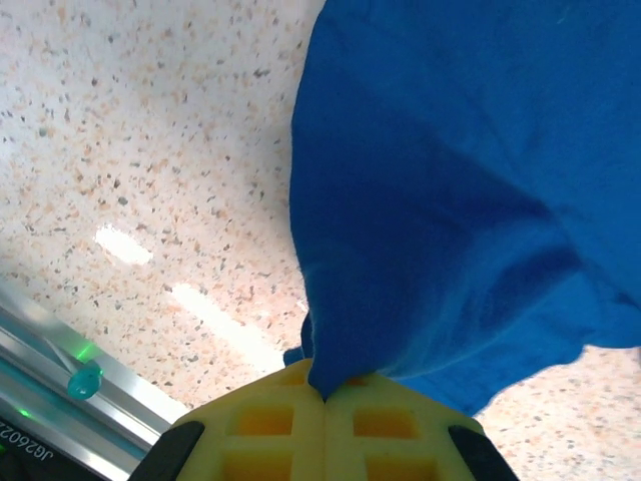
The camera's distance to the small green light located at (85,379) comes out to 184mm.
The depth of the point at (487,427) is 203mm.
The camera is separated from the metal rail located at (60,351) by 188mm.
